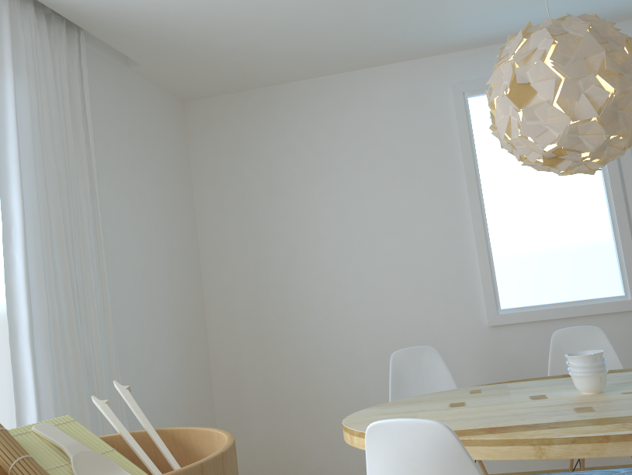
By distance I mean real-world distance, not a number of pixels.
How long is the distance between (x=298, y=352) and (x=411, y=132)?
1.65 metres

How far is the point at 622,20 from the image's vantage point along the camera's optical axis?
4.27 meters

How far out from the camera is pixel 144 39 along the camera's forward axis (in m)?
3.65

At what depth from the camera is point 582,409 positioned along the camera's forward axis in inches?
98.9

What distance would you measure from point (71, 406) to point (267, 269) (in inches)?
77.8

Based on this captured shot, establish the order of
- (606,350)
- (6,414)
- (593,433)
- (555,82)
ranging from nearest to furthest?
(593,433) → (555,82) → (6,414) → (606,350)

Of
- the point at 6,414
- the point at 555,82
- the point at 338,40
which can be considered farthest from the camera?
the point at 338,40

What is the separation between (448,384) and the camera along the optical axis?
144 inches

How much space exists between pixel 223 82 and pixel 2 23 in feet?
6.06

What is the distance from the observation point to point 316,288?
4.65m

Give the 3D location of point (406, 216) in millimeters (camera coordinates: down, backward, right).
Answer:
(-140, -4537, 599)

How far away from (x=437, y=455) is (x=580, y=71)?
1.42m

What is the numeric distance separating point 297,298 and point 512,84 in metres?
2.50

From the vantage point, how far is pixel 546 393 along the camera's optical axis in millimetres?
2881

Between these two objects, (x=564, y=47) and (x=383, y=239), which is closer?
(x=564, y=47)

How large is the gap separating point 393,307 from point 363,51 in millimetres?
1661

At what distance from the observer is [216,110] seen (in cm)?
486

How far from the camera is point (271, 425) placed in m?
4.67

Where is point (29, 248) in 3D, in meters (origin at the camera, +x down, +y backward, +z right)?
(0.04, -2.87, -1.18)

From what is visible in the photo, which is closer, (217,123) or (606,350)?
(606,350)

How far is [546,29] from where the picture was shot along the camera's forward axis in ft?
8.27

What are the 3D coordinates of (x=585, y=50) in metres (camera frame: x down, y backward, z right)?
(-0.67, -2.42, 0.97)

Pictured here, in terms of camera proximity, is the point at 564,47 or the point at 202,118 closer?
the point at 564,47
